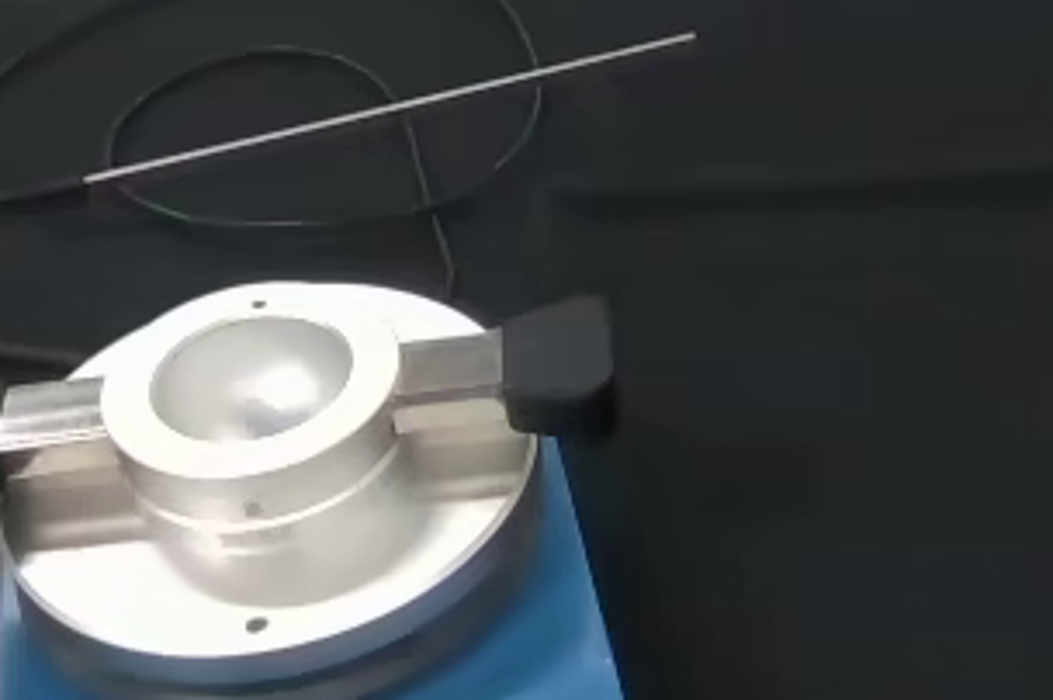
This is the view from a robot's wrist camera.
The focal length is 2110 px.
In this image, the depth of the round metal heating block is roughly fifty-four centimetres.
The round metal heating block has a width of thirteen centimetres.
